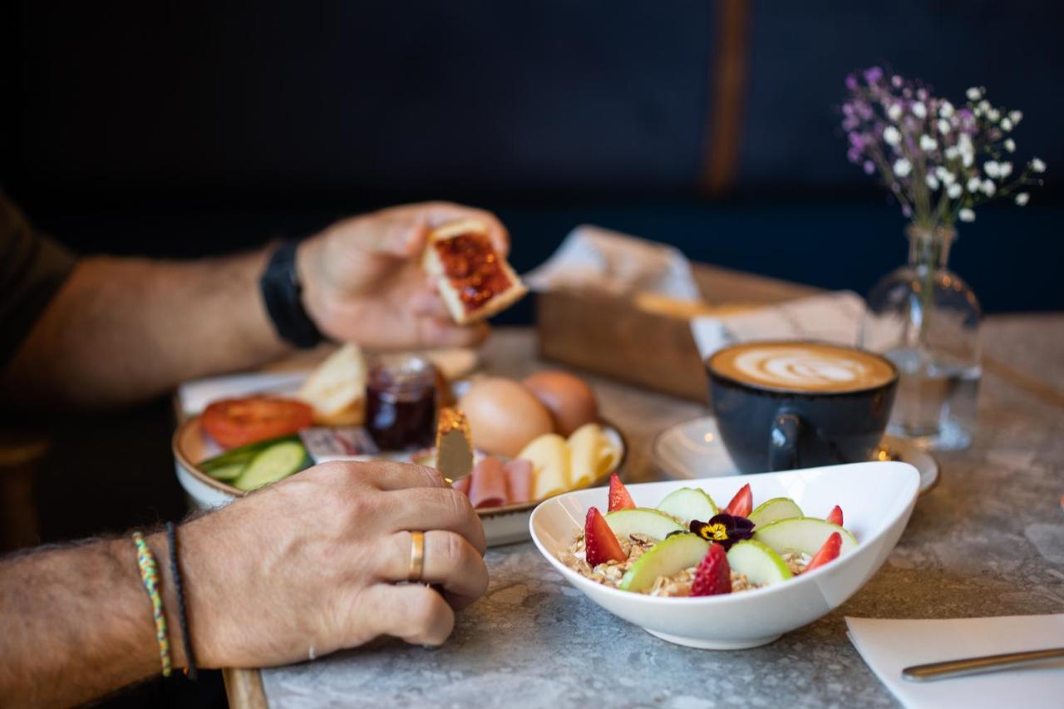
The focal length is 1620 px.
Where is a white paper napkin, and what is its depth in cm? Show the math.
Pixel: (615, 265)
Opposite edges: (524, 276), (690, 272)
Apparent size = √((690 - 524)² + (276 - 272)²) = 166 px
True size ≈ 12.3 cm
Distance from the camera = focal length × true size / apparent size = 1620 × 12.3 / 166 = 120.0 cm
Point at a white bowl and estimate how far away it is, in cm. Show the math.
Pixel: (768, 606)
Opposite edges: (567, 580), (905, 523)
Apparent size = √((905 - 567)² + (580 - 523)²) = 343 px
True size ≈ 14.6 cm
Distance from the camera = focal length × true size / apparent size = 1620 × 14.6 / 343 = 69.0 cm
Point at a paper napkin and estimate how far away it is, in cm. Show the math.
Pixel: (785, 322)
Opposite edges: (692, 333), (863, 312)
Apparent size = √((863 - 692)² + (333 - 312)²) = 172 px
True size ≈ 11.3 cm
Distance from the camera = focal length × true size / apparent size = 1620 × 11.3 / 172 = 106.4 cm
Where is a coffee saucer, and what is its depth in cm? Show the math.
Pixel: (714, 459)
Opposite edges: (650, 448), (938, 461)
Apparent size = √((938 - 650)² + (461 - 448)²) = 288 px
True size ≈ 15.9 cm
Distance from the camera = focal length × true size / apparent size = 1620 × 15.9 / 288 = 89.4 cm
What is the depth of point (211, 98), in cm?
138.3
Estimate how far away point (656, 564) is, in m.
0.691
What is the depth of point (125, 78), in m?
1.348
